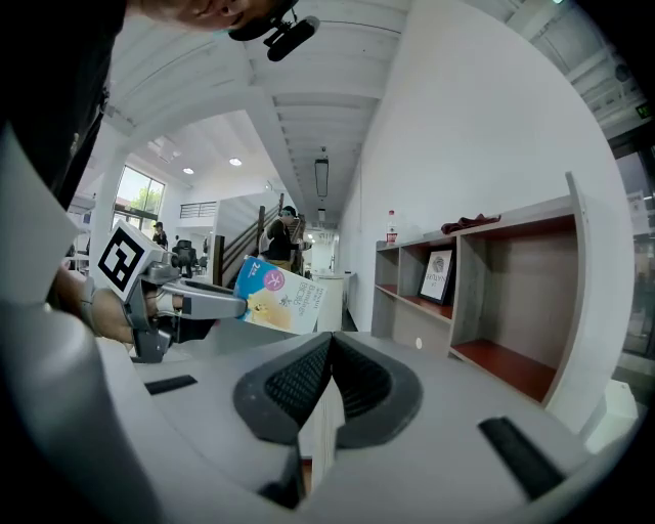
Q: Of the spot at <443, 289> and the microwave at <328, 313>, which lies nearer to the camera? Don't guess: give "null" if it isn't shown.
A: null
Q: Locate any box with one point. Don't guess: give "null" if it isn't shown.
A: <281, 297>
